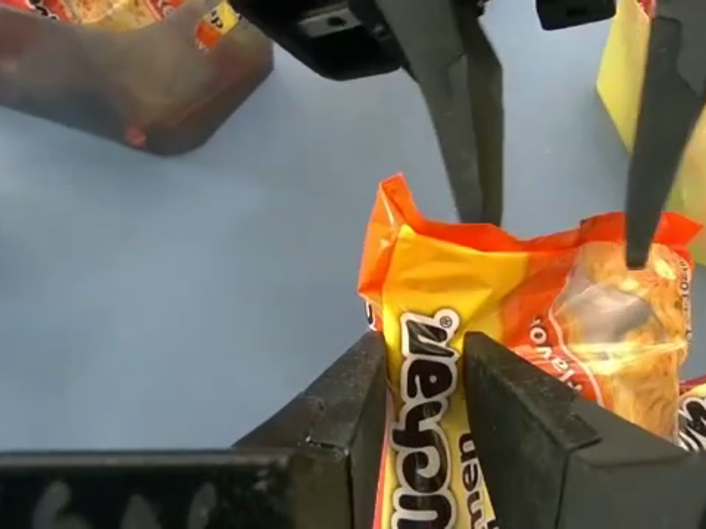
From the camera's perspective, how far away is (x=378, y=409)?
0.082m

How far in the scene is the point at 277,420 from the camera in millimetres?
67

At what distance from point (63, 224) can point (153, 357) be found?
0.103 meters

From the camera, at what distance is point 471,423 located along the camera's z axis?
9.5cm

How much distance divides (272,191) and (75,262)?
107 mm

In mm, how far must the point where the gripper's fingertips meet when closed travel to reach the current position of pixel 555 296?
36

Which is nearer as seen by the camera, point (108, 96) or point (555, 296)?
point (555, 296)

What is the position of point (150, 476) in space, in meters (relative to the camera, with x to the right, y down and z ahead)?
(-0.015, 0.016, 0.036)

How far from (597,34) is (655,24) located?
332 mm

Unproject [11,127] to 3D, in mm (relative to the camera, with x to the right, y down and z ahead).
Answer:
(-216, -87, 313)

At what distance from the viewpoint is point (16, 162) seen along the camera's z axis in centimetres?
29.4

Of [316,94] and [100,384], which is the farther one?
[316,94]

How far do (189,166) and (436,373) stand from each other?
23.6 cm

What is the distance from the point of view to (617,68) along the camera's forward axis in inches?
11.49

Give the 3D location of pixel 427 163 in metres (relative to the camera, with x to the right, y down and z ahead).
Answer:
(0.045, -0.061, 0.285)

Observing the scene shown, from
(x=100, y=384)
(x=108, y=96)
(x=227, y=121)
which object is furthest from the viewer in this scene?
(x=227, y=121)

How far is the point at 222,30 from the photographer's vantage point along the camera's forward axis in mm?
276

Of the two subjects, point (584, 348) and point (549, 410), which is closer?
point (549, 410)

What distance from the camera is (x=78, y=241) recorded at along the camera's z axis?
0.258 m

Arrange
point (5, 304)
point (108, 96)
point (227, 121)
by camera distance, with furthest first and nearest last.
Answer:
point (227, 121)
point (108, 96)
point (5, 304)

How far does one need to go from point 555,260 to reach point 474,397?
0.041m

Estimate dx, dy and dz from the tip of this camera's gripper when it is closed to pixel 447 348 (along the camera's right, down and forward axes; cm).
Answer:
(0.3, -0.2, -0.8)

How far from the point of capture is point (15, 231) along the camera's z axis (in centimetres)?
26.3

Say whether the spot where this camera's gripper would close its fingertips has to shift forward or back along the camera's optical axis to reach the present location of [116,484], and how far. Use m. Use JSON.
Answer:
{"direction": "back", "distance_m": 0.072}

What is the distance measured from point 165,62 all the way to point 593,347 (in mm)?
241

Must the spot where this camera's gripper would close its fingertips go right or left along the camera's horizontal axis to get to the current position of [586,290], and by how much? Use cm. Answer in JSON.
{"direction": "right", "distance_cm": 4.1}

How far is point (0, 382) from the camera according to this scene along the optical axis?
21.4 centimetres
